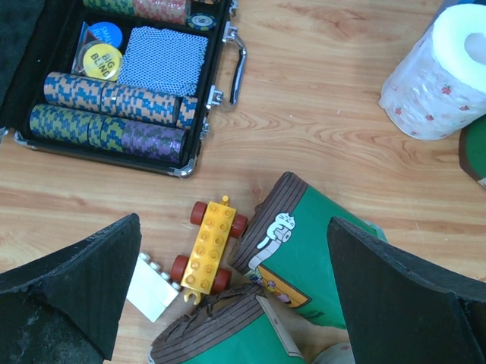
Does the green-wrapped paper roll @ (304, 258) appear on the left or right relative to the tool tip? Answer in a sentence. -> The lateral correction needed for the green-wrapped paper roll @ (304, 258) is to the right.
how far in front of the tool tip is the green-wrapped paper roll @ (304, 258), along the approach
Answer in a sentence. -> The approach depth from the fingertips to the green-wrapped paper roll @ (304, 258) is about 0.050 m.
